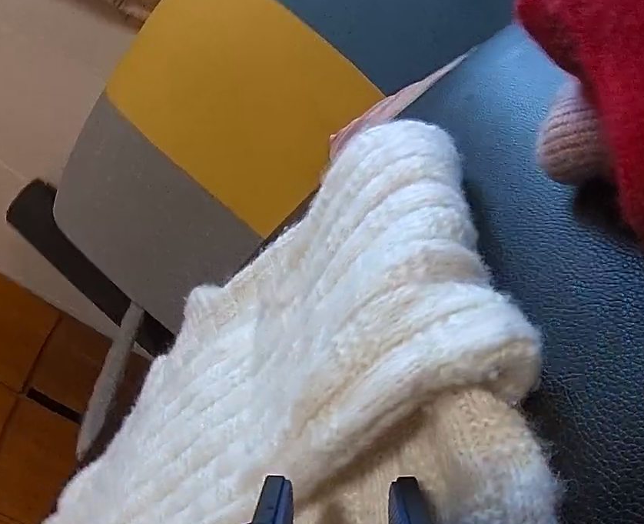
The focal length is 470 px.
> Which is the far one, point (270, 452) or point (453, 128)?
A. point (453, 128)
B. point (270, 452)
A. point (453, 128)
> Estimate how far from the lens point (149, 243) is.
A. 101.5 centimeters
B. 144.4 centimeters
A. 101.5 centimeters
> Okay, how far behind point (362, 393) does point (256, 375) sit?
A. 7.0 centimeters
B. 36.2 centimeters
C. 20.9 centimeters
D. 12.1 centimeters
A. 7.0 centimeters
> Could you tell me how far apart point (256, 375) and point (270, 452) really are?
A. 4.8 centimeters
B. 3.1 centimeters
A. 4.8 centimeters
